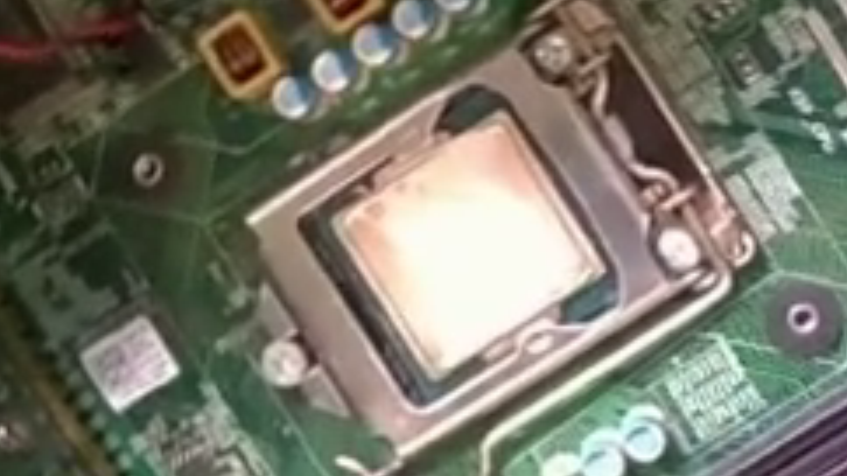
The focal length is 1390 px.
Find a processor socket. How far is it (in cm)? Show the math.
Pixel: (533, 225)
Edge pixels: (313, 352), (681, 123)
Apparent size = sqrt((681 - 313)^2 + (352 - 123)^2) = 433 px
True size ≈ 6.7 cm
Depth = focal length * true size / apparent size = 1390 * 6.7 / 433 = 21.5 cm
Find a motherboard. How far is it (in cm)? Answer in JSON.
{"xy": [393, 180], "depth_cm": 21.3}
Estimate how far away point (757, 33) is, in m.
0.214
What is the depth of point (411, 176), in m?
0.212
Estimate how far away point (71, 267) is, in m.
0.220
